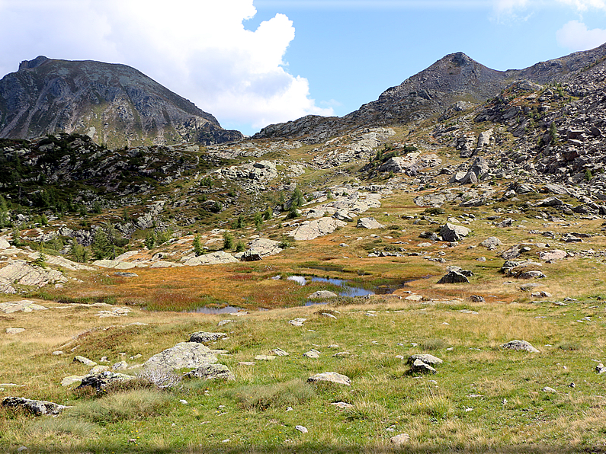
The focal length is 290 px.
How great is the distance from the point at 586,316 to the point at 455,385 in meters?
18.1

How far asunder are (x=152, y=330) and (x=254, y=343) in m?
9.70

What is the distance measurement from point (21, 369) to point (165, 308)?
25.2 m

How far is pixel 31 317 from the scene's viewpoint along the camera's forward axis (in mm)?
30414

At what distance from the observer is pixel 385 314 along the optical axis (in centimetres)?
2752

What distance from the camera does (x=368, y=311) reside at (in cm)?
2933

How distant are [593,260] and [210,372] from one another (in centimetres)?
5772

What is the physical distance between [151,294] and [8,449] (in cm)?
4231

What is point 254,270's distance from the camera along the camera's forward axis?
219ft

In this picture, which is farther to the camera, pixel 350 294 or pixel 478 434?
pixel 350 294

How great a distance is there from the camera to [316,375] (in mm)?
12612

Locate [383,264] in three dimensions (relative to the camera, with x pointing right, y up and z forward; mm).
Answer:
(17880, -8587, 65778)

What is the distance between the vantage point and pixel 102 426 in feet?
29.3

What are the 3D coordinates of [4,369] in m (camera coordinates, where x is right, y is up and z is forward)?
(-16.45, -7.88, 15.86)

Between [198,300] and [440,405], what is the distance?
39.8 m

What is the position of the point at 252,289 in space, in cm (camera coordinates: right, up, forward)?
(-867, -1089, 5006)

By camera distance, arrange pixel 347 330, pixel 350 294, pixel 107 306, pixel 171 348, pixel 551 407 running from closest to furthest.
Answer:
1. pixel 551 407
2. pixel 171 348
3. pixel 347 330
4. pixel 107 306
5. pixel 350 294

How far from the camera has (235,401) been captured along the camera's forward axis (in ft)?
35.1

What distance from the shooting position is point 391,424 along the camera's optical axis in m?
8.55

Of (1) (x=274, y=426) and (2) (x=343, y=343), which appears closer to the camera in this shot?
(1) (x=274, y=426)

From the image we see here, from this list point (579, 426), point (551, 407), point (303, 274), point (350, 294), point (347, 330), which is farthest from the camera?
point (303, 274)

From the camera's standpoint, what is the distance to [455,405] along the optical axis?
9.56 meters

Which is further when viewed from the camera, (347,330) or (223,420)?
(347,330)
